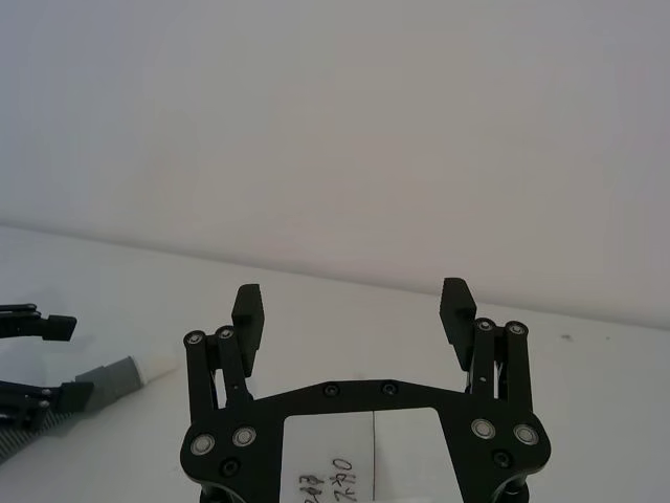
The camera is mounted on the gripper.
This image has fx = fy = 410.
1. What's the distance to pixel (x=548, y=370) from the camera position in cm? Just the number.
32.4
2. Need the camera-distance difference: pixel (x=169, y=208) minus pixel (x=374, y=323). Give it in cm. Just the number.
8.1
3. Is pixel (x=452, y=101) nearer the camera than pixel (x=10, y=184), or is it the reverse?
pixel (x=452, y=101)
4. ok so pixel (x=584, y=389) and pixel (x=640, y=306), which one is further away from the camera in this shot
pixel (x=640, y=306)
